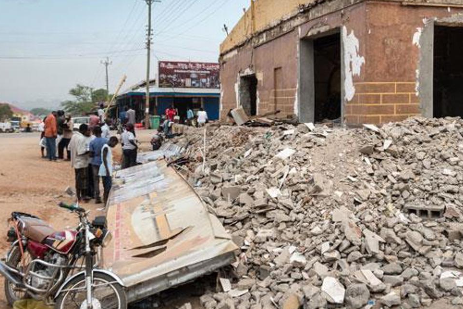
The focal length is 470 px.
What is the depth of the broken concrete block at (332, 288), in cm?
477.0
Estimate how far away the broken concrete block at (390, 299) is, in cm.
459.8
